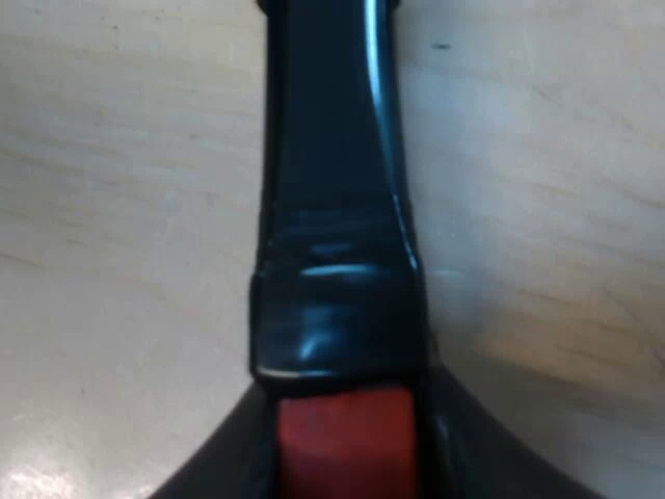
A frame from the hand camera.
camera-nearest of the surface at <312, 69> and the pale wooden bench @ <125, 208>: the surface at <312, 69>
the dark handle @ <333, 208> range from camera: 95 mm
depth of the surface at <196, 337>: 134 mm
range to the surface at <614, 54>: 140 mm
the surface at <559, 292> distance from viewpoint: 130 mm
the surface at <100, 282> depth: 139 mm
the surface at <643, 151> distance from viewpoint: 135 mm
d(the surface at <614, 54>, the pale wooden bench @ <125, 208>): 113 mm
